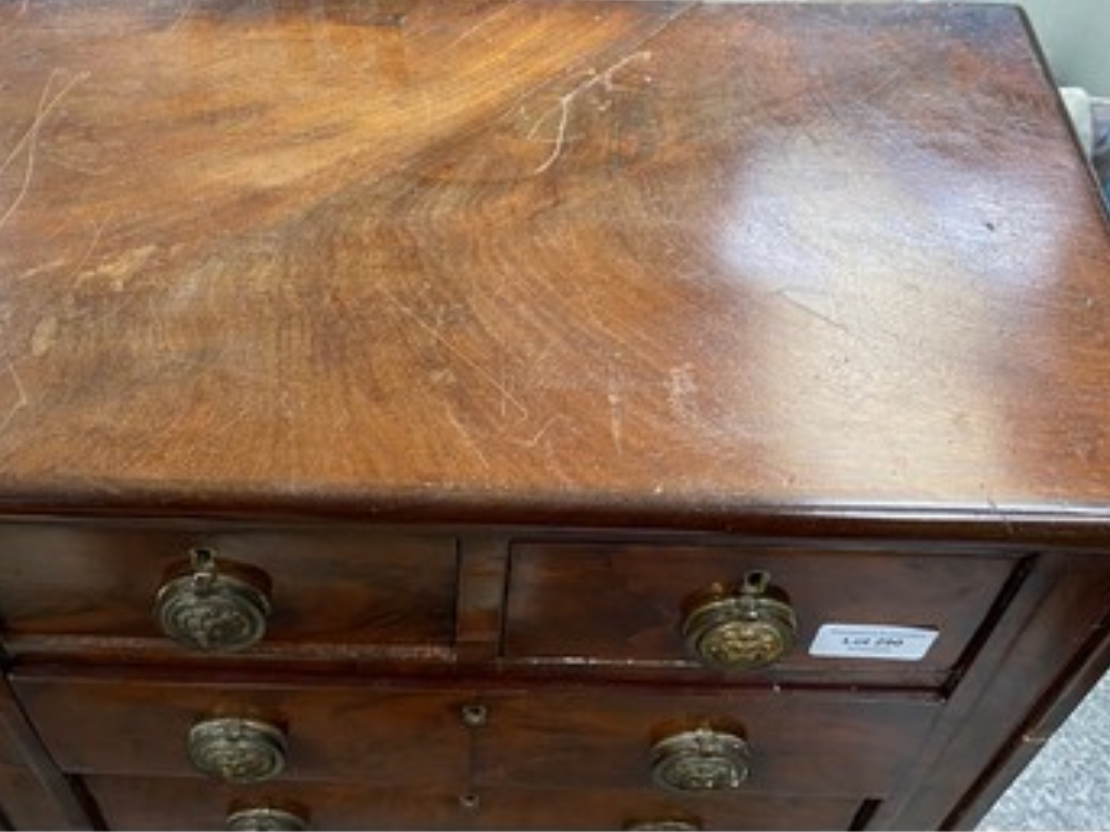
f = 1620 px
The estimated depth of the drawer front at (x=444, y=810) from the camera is 111 cm.
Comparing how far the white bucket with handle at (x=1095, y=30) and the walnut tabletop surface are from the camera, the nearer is the walnut tabletop surface.
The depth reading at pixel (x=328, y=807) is 112 cm.
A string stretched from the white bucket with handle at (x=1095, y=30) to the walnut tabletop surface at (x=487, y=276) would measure 73 cm.
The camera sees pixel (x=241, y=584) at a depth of 89 cm.
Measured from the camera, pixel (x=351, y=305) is 90 cm away.
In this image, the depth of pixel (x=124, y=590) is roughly 92 cm.
